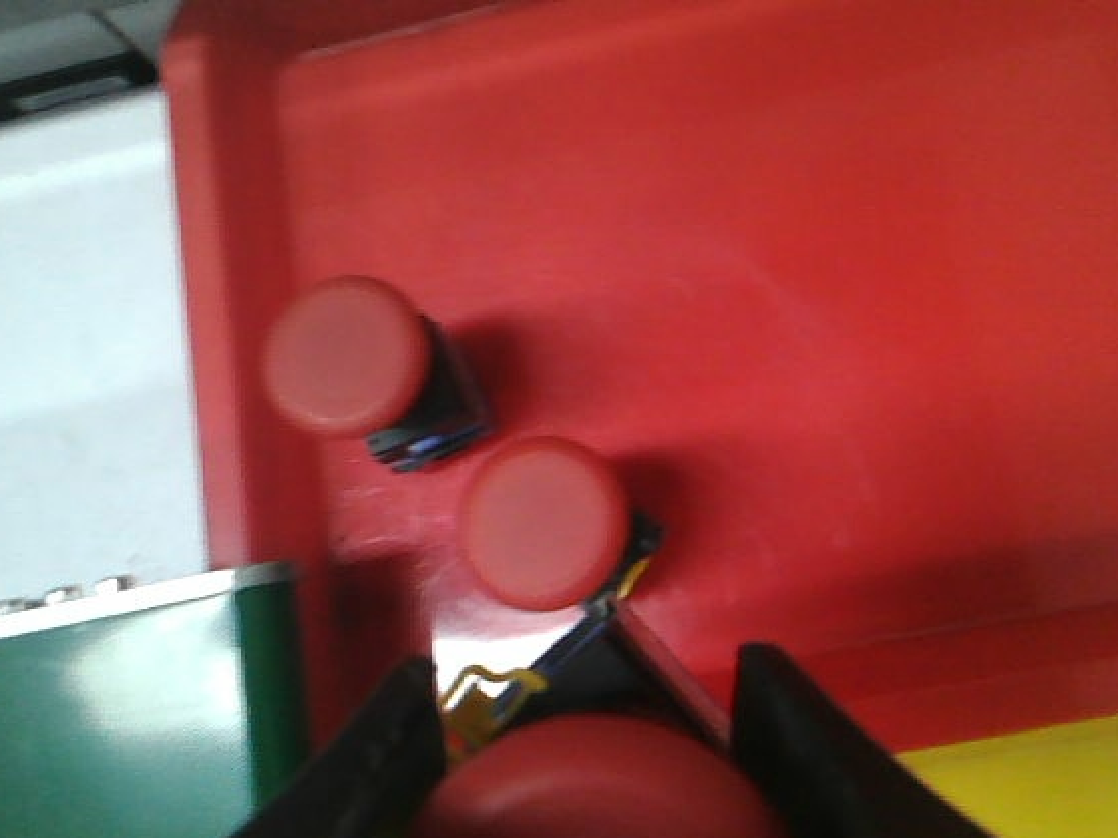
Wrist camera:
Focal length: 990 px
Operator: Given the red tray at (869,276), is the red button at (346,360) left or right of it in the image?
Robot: left
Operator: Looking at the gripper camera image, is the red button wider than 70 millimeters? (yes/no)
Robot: no
